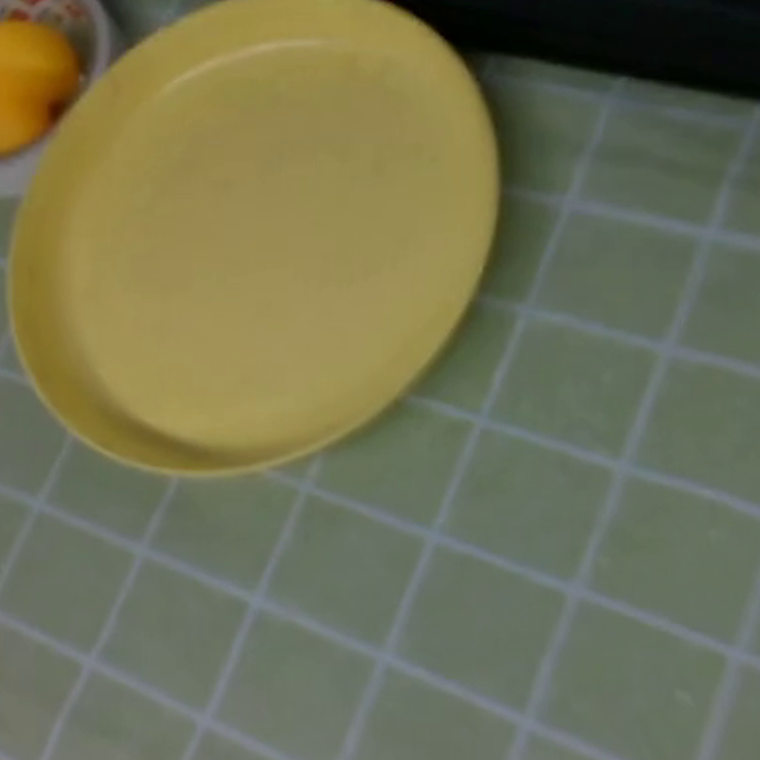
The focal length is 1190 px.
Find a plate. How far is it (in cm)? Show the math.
Location: (258, 217)
Edges: (63, 422), (444, 42)
Size in the image = sqrt((444 - 63)**2 + (422 - 42)**2) = 538 px
Actual size ~ 19.0 cm
Distance = focal length * actual size / size in the image = 1190 * 19.0 / 538 = 42.0 cm
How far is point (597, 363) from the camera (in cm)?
38.7
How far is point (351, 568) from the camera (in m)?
0.388
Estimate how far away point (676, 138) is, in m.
0.408
